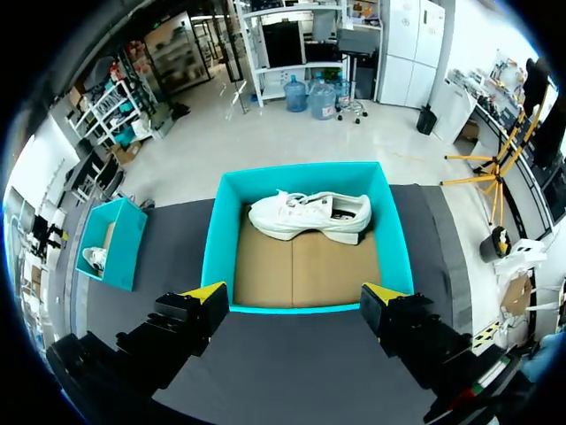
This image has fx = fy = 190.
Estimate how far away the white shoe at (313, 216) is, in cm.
43.9
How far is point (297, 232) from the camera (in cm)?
44.2
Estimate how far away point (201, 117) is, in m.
2.413
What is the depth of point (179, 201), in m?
1.604
